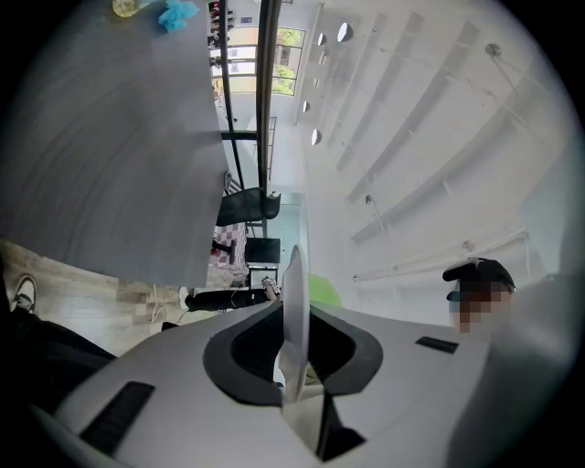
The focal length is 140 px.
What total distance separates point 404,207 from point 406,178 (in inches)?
20.79

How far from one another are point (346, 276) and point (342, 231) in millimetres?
1228

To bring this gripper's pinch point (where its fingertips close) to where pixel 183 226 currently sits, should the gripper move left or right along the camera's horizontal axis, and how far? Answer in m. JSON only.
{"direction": "left", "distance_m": 0.379}

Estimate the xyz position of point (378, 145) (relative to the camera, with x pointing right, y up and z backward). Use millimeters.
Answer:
(1997, 1991, -2510)

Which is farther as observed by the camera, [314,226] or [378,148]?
[314,226]

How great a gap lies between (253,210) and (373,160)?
10.333ft

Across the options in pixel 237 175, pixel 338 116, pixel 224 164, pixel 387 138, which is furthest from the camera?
pixel 338 116

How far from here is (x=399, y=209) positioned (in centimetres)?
216.8

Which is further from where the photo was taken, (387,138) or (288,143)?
(288,143)

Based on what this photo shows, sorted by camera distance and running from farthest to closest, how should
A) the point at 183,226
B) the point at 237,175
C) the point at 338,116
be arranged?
the point at 338,116 > the point at 237,175 > the point at 183,226

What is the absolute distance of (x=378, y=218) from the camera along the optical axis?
104.33 inches

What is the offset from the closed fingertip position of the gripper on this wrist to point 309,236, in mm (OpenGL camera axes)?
(490, -24, -3546)

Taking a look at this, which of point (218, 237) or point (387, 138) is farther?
point (387, 138)

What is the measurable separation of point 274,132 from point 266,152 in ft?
17.226

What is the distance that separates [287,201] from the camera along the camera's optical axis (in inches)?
180.31

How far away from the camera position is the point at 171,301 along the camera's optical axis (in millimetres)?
1032

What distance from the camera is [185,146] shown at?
1.149 feet

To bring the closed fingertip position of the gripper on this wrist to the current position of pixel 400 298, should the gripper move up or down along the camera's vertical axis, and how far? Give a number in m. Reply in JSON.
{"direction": "down", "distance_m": 1.071}

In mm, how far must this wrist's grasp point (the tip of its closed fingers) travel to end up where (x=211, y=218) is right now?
693

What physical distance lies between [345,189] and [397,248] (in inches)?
91.14

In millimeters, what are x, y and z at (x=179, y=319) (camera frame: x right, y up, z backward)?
(-1199, -932, -1107)

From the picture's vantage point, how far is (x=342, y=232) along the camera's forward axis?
3712 millimetres

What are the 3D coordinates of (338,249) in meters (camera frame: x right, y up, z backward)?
(1.289, -0.423, -3.590)

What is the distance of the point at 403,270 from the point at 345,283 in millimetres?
1684

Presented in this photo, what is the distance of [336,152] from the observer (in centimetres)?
405.4

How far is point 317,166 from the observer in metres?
4.320

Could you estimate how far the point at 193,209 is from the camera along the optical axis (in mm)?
470
